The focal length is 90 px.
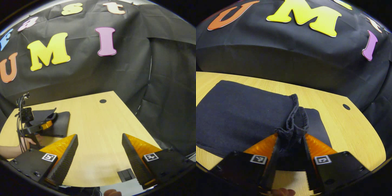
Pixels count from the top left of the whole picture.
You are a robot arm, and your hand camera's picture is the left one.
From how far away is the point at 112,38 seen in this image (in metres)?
0.543

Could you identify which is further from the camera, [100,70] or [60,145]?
[100,70]

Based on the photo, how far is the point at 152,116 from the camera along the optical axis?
2.844ft

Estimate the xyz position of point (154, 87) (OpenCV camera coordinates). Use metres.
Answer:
(0.580, -0.127, 0.762)

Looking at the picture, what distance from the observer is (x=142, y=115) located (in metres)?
0.973

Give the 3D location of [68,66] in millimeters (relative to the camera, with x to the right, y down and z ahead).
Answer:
(-228, -280, 604)

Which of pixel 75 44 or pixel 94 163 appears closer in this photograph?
pixel 94 163

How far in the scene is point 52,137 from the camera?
1.244 feet

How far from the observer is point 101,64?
65.6cm

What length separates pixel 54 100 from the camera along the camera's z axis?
744mm

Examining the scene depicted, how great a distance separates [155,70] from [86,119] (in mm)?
805

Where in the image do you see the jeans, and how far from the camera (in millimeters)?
(60, 124), 456 millimeters

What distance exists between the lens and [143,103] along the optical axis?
0.932 meters

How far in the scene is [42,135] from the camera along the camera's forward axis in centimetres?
38.1

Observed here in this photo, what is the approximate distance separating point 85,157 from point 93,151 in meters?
0.047

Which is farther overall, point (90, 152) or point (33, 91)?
point (33, 91)

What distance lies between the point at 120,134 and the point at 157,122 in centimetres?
74.1

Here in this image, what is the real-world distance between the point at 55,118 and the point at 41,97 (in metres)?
0.346
